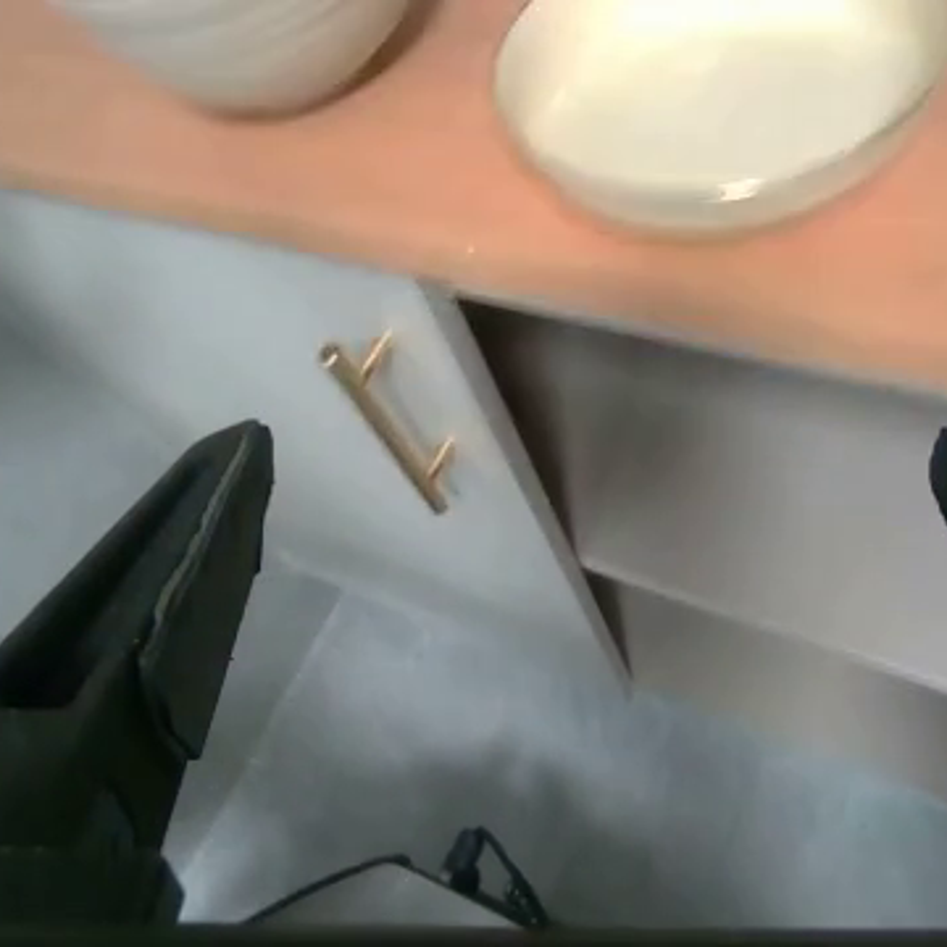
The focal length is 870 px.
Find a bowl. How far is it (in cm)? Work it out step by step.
Location: (703, 114)
Edges: (501, 118), (916, 118)
Span in the image = 916 - 501 = 415 px
Actual span ≈ 13.6 cm
Distance = focal length · actual span / span in the image = 870 · 13.6 / 415 = 28.5 cm
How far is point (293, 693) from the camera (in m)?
1.060
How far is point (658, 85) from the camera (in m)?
0.310
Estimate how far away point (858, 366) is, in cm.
23.4
